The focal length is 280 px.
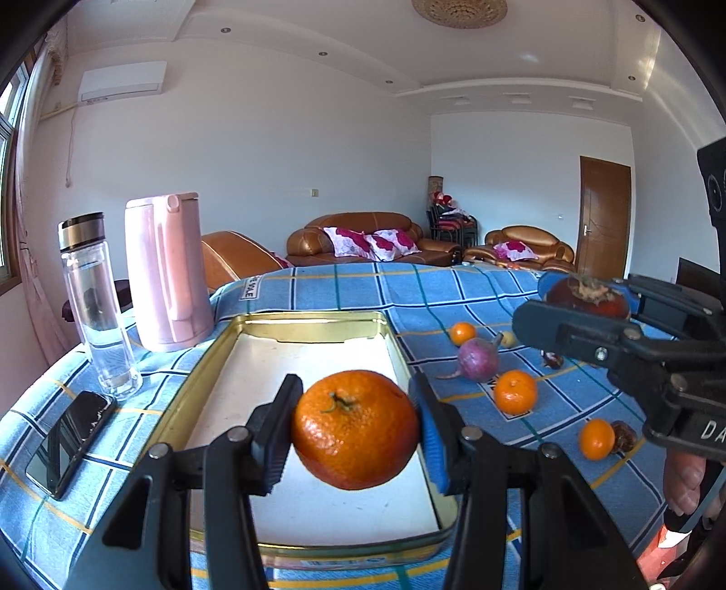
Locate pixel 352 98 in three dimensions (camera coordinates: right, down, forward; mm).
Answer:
(-32, -2690, 2777)

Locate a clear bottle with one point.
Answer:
(98, 309)

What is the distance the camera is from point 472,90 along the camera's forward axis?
2705 millimetres

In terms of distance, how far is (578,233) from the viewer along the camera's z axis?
117.37 inches

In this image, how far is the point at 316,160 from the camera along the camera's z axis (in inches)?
107.63

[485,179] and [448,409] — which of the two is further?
[485,179]

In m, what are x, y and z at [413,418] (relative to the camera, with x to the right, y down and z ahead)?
(0.020, 0.038, 0.090)

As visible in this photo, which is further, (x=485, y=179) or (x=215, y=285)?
(x=485, y=179)

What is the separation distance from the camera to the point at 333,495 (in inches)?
6.24

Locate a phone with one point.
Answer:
(71, 443)

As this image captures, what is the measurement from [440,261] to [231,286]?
114.66 inches

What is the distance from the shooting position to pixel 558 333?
80mm

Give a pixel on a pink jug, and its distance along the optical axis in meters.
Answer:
(168,272), 0.276 meters

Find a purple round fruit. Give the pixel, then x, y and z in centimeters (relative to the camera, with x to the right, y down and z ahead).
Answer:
[478, 360], at (13.1, 5.3, 27.1)

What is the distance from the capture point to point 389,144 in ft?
11.249

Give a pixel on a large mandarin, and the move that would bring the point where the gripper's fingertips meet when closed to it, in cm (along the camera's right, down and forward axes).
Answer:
[355,429], offset (0.0, 0.2, -5.0)

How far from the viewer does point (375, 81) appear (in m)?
2.841

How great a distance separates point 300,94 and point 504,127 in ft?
10.266

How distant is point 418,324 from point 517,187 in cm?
426.8

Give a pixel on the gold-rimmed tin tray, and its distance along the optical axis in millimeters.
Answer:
(200, 372), 232 millimeters

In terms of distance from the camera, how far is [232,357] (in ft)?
1.014

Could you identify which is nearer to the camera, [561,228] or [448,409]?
[448,409]

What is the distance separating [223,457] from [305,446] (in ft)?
0.093
